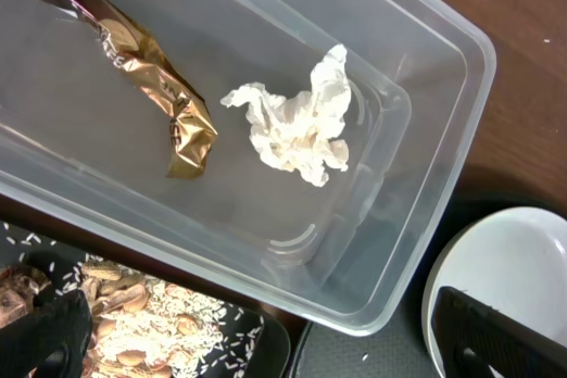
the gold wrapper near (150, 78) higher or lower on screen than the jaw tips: higher
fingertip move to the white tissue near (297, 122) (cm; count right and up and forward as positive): 2.3, 0.4, 16.3
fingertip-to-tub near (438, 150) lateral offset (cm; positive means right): 10.5
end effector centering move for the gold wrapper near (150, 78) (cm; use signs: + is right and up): -7.5, 3.2
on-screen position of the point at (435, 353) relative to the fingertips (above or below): below
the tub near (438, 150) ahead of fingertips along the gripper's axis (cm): 12.8
